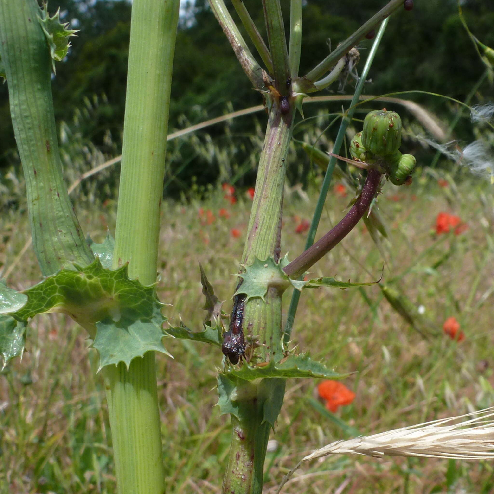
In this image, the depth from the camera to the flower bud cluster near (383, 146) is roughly 187 mm.
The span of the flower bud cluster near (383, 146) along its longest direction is 18 mm.
